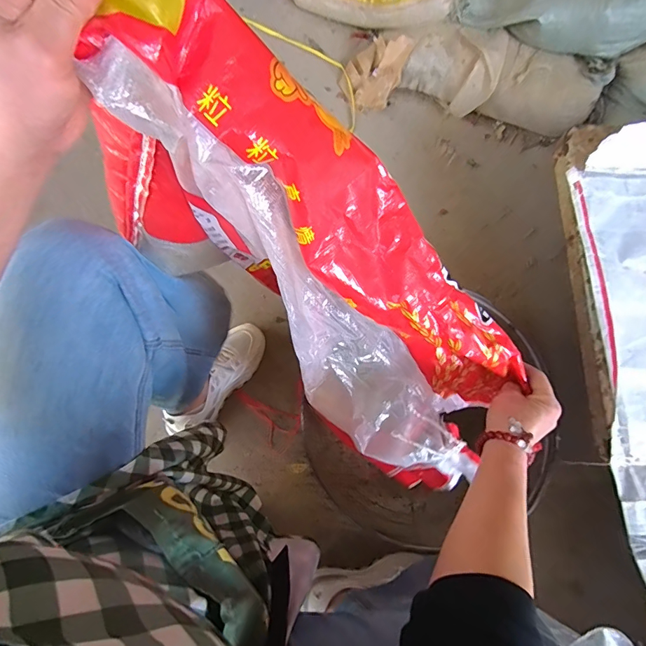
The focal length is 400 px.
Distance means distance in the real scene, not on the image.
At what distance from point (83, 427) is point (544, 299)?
0.851 meters

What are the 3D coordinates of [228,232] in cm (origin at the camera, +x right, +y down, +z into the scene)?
(-8.7, -8.3, 36.9)

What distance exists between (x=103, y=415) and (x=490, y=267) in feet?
2.584

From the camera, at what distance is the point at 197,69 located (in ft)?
0.768

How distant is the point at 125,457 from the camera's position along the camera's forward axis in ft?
1.309

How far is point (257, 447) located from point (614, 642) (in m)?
0.551

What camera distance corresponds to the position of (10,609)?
17.5 cm

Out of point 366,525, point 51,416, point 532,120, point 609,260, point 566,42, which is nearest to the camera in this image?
point 51,416

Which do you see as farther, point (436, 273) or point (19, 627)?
point (436, 273)

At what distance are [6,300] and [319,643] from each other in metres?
0.408

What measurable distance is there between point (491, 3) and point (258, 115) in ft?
3.007

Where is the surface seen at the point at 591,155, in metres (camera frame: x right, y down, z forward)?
(0.453, -0.282, 0.678)

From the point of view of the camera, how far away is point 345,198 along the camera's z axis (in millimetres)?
310

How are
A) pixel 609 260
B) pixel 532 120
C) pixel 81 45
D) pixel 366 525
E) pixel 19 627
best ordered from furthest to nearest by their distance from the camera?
pixel 532 120 > pixel 366 525 > pixel 609 260 > pixel 81 45 > pixel 19 627

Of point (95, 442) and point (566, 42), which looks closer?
point (95, 442)

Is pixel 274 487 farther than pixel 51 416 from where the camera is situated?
Yes

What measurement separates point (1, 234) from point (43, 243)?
8.5 centimetres

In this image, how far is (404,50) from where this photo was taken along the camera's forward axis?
35.74 inches

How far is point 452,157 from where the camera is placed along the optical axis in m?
0.936

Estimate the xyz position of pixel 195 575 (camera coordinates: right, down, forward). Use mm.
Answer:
(-118, 233, 370)

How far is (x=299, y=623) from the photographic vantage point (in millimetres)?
401

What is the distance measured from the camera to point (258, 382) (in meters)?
0.789

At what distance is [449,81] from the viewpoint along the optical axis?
3.004 feet
